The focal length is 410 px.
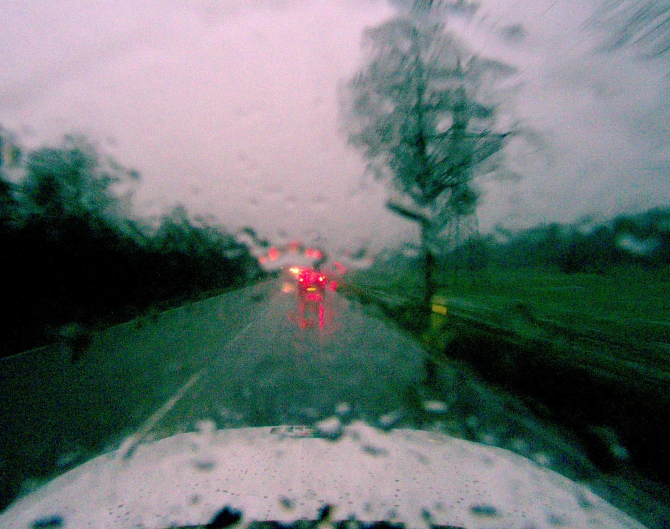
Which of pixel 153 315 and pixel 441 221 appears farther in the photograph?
pixel 441 221

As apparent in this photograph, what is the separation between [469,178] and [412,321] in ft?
25.2

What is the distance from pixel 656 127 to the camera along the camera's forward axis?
6.11 meters

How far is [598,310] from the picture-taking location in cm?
2843

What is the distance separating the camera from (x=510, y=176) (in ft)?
60.0

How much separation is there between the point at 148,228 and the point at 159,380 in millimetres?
26443

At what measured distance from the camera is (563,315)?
25496 mm

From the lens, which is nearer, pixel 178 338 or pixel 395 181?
pixel 178 338

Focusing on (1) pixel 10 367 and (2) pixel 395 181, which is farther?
(2) pixel 395 181

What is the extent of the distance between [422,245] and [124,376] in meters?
13.9

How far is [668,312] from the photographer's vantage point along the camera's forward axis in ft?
86.7

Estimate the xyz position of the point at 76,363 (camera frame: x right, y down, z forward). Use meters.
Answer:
(-4.30, 1.63, 6.47)

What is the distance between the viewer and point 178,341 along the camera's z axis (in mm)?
8831

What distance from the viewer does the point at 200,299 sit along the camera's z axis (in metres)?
22.0

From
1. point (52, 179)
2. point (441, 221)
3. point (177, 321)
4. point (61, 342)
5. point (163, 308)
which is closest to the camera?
point (61, 342)

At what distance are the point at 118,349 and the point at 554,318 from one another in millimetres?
23289

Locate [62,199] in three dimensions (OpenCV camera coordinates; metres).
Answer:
(-13.20, -3.08, 18.88)

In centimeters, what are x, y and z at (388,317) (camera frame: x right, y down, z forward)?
(178, 180, 1440)

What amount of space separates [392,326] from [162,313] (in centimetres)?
896

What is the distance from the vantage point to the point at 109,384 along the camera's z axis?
5486 mm

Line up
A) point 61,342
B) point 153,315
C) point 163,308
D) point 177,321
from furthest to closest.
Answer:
point 163,308 → point 153,315 → point 177,321 → point 61,342

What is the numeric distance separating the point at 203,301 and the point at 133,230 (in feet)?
37.2

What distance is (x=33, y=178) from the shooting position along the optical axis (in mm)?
19167
